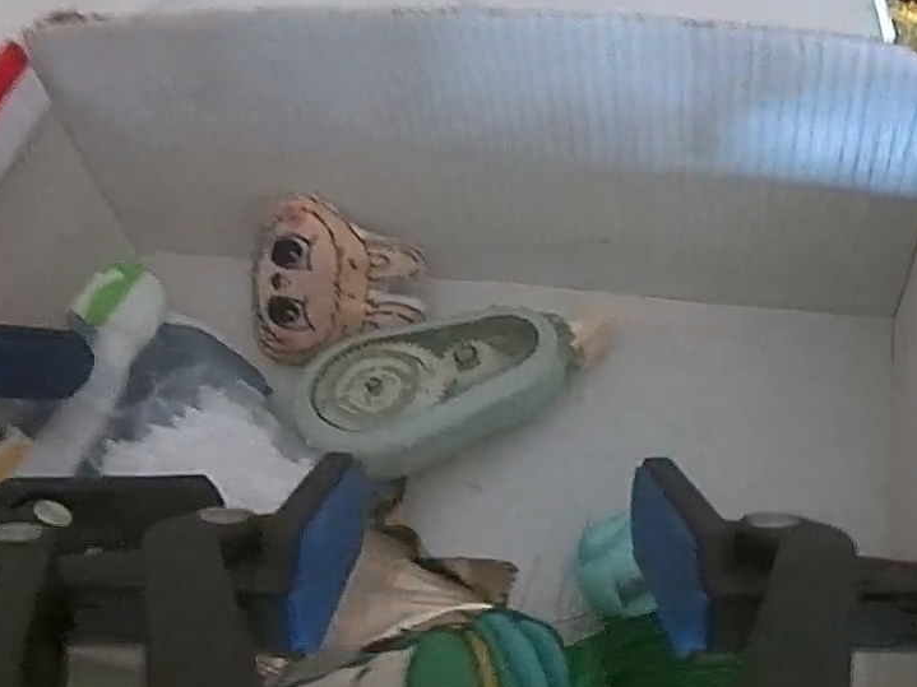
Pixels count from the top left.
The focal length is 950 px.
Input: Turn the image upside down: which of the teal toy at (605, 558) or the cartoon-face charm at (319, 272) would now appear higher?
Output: The teal toy
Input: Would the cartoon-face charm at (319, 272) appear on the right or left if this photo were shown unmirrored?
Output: Left
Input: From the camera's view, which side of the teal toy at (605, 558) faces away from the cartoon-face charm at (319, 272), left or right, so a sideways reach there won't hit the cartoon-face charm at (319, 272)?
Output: Right
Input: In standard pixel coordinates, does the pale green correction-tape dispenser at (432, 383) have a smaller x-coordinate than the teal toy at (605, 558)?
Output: Yes
